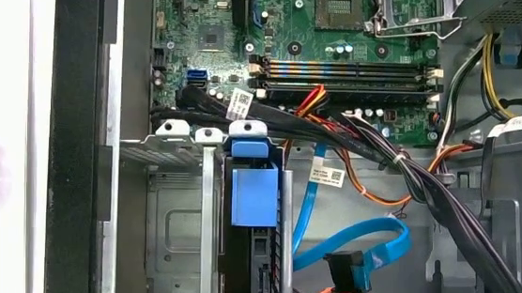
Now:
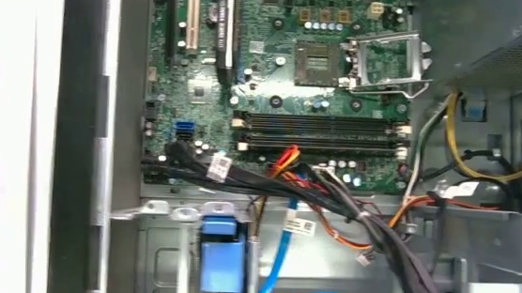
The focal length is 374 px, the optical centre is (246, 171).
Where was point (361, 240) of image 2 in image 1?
[391, 196]
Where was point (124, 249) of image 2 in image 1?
[134, 204]
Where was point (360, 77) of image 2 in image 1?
[386, 20]
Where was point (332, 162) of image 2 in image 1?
[358, 111]
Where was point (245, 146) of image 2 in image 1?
[263, 92]
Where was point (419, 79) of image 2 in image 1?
[451, 17]
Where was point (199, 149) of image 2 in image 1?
[213, 99]
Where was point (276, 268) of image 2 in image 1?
[302, 221]
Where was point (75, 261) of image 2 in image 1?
[82, 185]
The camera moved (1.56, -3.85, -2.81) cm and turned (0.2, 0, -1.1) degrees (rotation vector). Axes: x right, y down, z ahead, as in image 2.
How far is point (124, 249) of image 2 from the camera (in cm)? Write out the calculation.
Same point in image 1: (134, 204)
Lens distortion: small
Without the rotation = (134, 204) rotated by (-0.2, 0, 1.1) degrees = (133, 203)
Shift in y = 203 − 249 = -46 px
Pixels from centre = 203 − 171 = 32 px
Depth = (focal length × move down − pixels from centre × move ahead) / shift = (374 × (-3.85) − 32 × (-2.81)) / (-46) = (-1439.9 − (-89.92)) / (-46) = -1349.98 / (-46) = 29.3 cm
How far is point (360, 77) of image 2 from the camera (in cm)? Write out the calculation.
Same point in image 1: (386, 20)
Lens distortion: small
Without the rotation = (386, 20) rotated by (-0.2, 0, 1.1) degrees = (389, 24)
Shift in y = 24 − 77 = -53 px
Pixels from centre = 24 − 171 = -147 px
Depth = (focal length × move down − pixels from centre × move ahead) / shift = (374 × (-3.85) − (-147) × (-2.81)) / (-53) = (-1439.9 − 413.07) / (-53) = -1852.97 / (-53) = 35.0 cm
